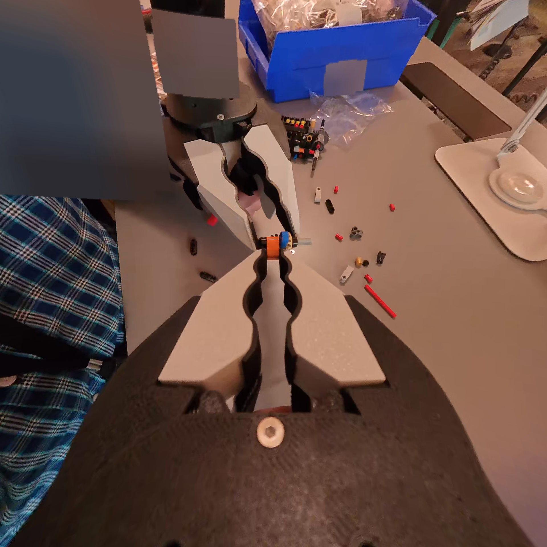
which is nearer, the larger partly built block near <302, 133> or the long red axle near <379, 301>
long red axle
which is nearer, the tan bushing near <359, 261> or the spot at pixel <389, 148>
tan bushing near <359, 261>
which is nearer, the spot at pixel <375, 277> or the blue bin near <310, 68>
spot at pixel <375, 277>
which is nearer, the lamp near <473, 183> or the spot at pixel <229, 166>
spot at pixel <229, 166>
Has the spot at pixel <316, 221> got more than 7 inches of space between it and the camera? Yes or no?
Yes.
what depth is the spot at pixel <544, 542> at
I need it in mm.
186
